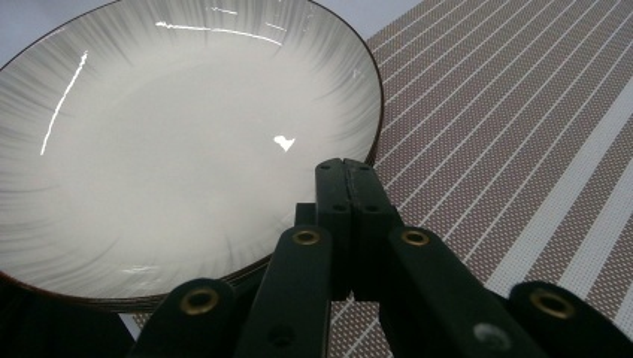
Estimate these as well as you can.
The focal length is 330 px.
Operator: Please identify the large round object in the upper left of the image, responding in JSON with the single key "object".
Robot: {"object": "plate"}
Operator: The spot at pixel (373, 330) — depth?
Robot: 132 millimeters
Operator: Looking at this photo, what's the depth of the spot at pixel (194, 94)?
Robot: 198 millimeters
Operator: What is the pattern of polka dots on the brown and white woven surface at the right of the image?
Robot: The woven surface has stripes rather than polka dots.
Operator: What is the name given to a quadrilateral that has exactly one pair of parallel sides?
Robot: Such a quadrilateral is called a trapezoid, or a trapezium in British usage.
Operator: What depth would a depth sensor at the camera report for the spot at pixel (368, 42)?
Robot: 233 millimeters
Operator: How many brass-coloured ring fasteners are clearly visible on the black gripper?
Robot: Four ring fasteners
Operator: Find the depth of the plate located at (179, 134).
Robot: 184 millimeters
